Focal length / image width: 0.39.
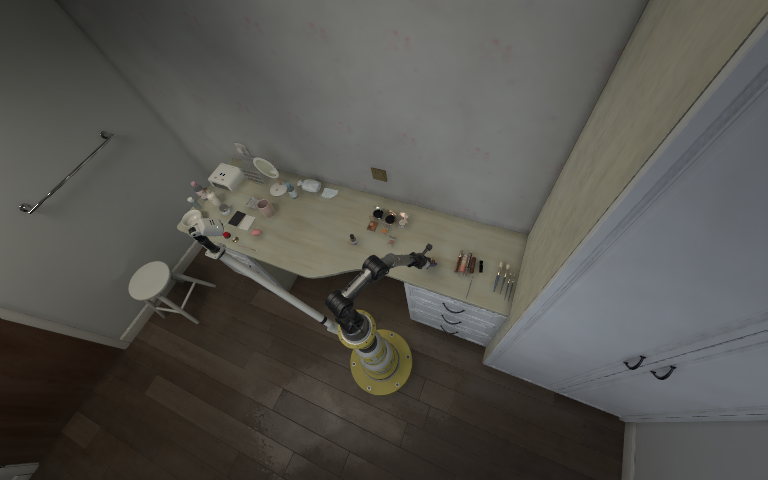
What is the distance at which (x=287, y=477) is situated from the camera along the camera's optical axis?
1939mm

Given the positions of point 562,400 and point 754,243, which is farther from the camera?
point 562,400

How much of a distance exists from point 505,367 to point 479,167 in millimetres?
1207

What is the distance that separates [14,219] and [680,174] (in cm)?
270.4

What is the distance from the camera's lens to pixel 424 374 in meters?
2.130

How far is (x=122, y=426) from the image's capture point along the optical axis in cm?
220.3

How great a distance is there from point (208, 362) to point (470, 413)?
1.862m

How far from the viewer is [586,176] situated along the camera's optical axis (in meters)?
0.852

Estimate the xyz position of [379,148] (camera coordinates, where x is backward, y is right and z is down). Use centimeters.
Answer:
(-159.4, -2.2, -45.4)

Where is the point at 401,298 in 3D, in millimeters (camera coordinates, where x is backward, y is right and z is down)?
(-2411, 131, 439)

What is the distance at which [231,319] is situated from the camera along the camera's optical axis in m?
2.498

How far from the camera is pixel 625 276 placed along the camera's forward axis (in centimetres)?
74.0

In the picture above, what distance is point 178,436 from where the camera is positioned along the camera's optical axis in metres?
2.128

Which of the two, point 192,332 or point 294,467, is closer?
point 294,467

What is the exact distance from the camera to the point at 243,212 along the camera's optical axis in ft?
6.653

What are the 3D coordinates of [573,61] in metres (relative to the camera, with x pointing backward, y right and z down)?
(-0.938, 0.553, -0.521)

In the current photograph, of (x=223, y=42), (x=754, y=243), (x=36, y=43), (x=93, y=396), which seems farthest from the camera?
(x=93, y=396)

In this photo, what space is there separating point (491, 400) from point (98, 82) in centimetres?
302.6

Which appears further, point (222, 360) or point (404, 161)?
point (222, 360)

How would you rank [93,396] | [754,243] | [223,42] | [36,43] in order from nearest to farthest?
[754,243], [223,42], [36,43], [93,396]

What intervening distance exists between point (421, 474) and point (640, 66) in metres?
2.120

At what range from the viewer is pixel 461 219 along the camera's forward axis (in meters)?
1.803

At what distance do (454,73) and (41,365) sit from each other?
288.9 cm
